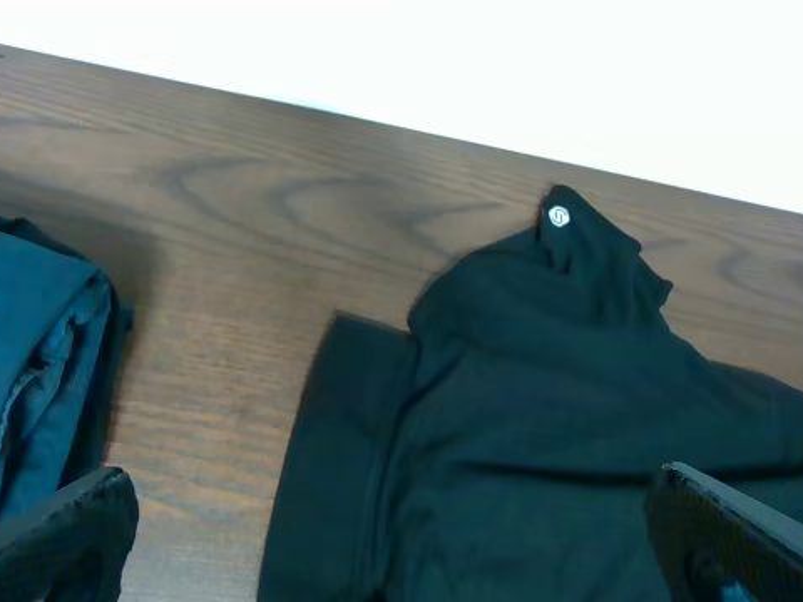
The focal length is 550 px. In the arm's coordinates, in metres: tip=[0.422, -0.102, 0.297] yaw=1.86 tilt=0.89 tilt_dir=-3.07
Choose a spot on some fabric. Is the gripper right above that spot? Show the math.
Fabric: at (492, 427)
Spot straight below the gripper: (276, 522)
Error right in the picture ≈ 0.160 m
Error up in the picture ≈ 0.071 m
Picture right, in the arm's axes = (cos(yaw), sin(yaw)) = (cos(1.86), sin(1.86)) = (-0.285, 0.958)
Picture up, in the arm's axes = (-sin(yaw), cos(yaw)) = (-0.958, -0.285)
Move = error right × picture right + error up × picture up = 0.160 × (-0.285, 0.958) + 0.071 × (-0.958, -0.285) = (-0.114, 0.133) m
New position = tip + move = (0.422, -0.102) + (-0.114, 0.133) = (0.308, 0.031) m
Distance to move = √((-0.114)² + 0.133²) = 0.175 m
Lined up (within 0.02 m)? 0.175 ≥ 0.02, so no
